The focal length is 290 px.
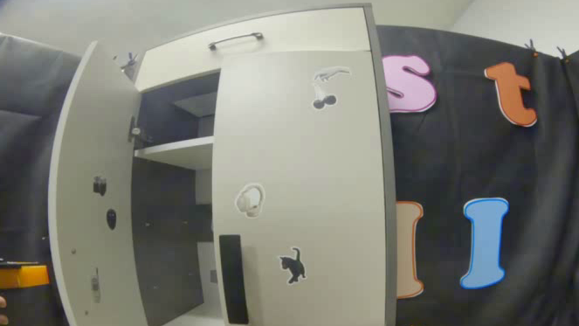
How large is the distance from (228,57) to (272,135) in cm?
23.1

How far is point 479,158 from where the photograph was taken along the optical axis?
2.315ft

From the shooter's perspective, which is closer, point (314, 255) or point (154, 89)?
point (314, 255)

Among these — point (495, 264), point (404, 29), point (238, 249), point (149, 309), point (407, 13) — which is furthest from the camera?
point (407, 13)

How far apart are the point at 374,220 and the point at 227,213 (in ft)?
0.74

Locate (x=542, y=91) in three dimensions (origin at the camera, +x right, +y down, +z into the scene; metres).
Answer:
(0.888, -0.377, 0.690)

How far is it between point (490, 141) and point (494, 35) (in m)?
1.18

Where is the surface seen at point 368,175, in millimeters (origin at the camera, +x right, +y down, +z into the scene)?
(114, 18, 396)

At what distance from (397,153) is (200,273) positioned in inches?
27.75

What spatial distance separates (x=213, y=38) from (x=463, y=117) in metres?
0.73

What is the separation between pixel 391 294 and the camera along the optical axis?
13.63 inches

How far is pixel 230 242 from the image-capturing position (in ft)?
1.25

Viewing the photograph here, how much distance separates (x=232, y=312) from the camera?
351 mm

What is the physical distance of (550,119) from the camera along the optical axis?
666 millimetres

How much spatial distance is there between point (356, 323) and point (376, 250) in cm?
13.5

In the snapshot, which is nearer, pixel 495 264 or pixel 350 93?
pixel 350 93

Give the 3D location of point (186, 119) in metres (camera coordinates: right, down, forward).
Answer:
(-0.298, -0.153, 0.771)

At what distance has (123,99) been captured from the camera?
1.662 ft

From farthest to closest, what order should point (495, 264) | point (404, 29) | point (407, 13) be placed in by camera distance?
point (407, 13) > point (404, 29) > point (495, 264)

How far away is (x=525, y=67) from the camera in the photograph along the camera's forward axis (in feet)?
2.40

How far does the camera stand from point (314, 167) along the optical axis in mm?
416

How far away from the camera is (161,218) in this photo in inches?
24.50

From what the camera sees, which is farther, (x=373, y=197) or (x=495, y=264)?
(x=495, y=264)
